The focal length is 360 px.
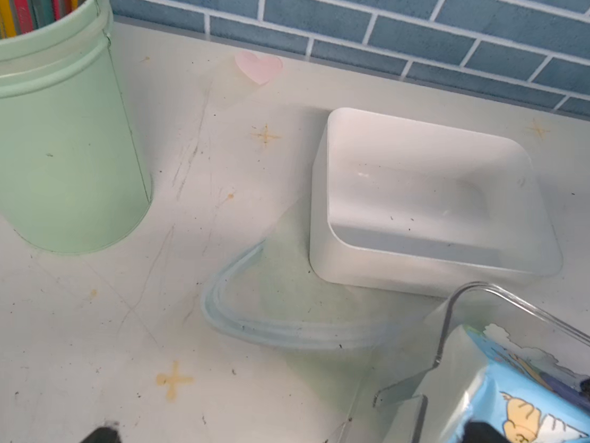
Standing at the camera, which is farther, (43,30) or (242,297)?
(242,297)

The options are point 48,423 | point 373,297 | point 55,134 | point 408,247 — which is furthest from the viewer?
point 408,247

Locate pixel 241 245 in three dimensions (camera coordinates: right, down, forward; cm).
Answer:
(-4.5, 1.9, 29.3)

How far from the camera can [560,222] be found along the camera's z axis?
1.218ft

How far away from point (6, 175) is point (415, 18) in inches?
16.29

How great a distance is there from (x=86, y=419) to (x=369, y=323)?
0.202 metres

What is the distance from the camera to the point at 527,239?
0.303 metres

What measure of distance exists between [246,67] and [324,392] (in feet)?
1.043

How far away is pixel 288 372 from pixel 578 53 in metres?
0.483

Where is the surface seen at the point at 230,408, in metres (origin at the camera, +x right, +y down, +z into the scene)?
(-0.044, 0.117, 0.236)

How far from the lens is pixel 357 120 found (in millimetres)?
315

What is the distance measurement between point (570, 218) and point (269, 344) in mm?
341

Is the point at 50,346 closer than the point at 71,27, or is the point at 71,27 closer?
the point at 71,27

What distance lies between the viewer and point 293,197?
1.069ft

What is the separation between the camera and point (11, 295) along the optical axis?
24.6 cm

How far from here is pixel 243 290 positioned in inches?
10.83

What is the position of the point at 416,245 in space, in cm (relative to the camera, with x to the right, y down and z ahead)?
(10.9, 2.1, 32.2)

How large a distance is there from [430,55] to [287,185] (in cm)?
26.5

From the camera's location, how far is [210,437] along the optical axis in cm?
22.6

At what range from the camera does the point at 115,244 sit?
0.904 feet

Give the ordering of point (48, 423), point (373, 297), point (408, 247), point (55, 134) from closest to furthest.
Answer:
point (55, 134) < point (48, 423) < point (373, 297) < point (408, 247)

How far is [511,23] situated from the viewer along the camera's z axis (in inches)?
16.10

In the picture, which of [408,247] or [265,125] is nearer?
[408,247]
